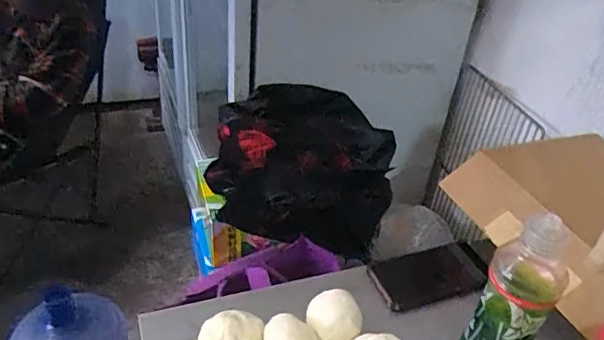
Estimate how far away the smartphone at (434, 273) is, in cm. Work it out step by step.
Edge pixels: (378, 290), (486, 263)
True span across the line of sight ~ 15.2 cm
Apparent span = sqrt((486 - 378)**2 + (290 - 263)**2) = 111 px
Focal length ~ 530 px
Depth = focal length * true span / apparent span = 530 * 15.2 / 111 = 72.6 cm
